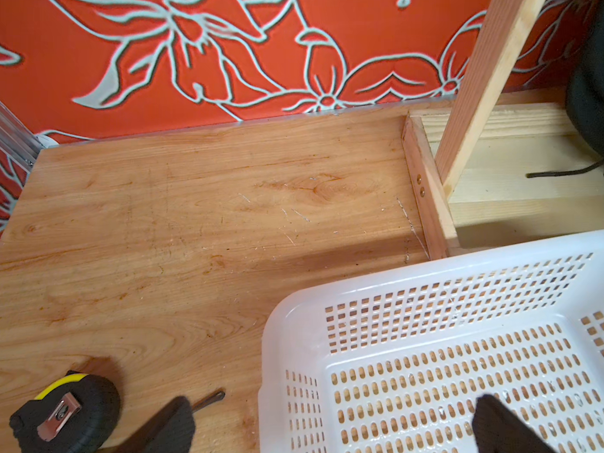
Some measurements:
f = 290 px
**Question:** need to line the fingers up with the white basket at (494,259), which way, left or right?
**Answer:** right

**Question:** If the hand keeps moving straight where it points, how far until the fingertips are level with the white basket at (494,259)?
**Answer:** 147 millimeters

